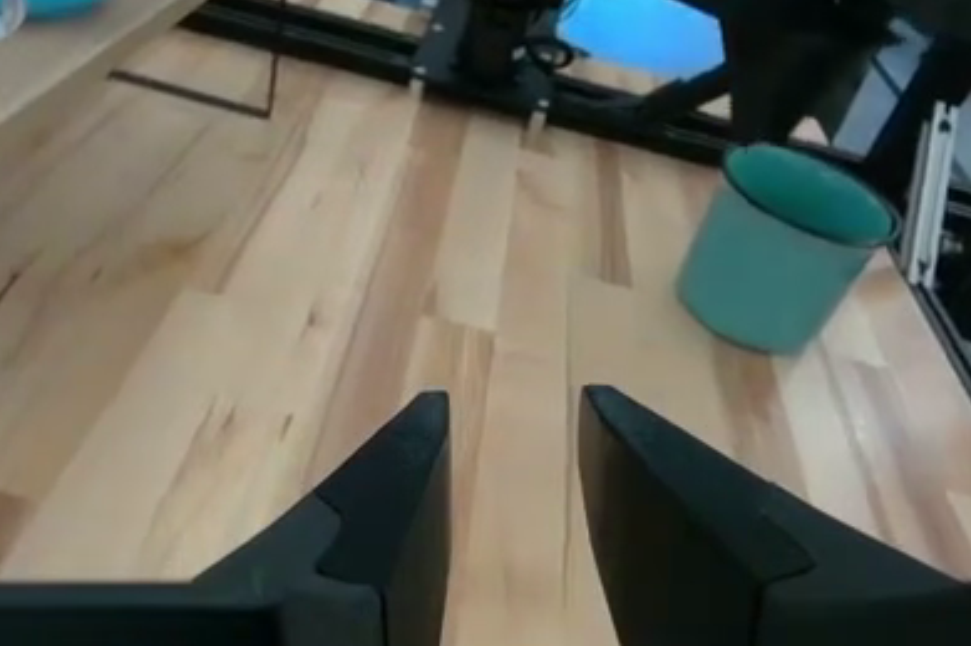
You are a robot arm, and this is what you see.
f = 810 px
(1) After a left-right mirror of this image, would the teal mug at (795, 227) sit in the right or left half?
Solution: left
(2) From which side should air be blown at the teal mug to move it away from the photo's middle, right or left?
Solution: left
